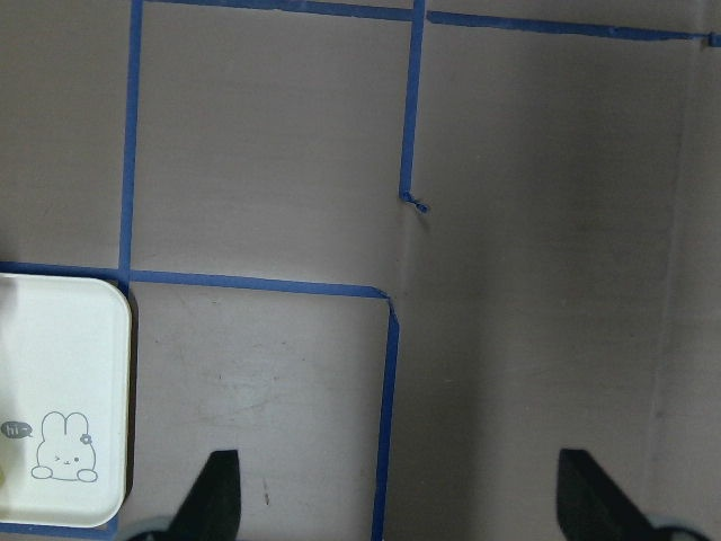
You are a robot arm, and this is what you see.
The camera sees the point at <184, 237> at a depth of 45.9 centimetres.
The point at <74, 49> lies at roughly 44.8 centimetres from the camera.
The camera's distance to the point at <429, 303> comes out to 46.4 centimetres.
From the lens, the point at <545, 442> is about 47.3 centimetres away.
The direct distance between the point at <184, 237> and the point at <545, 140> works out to 32.8 centimetres.
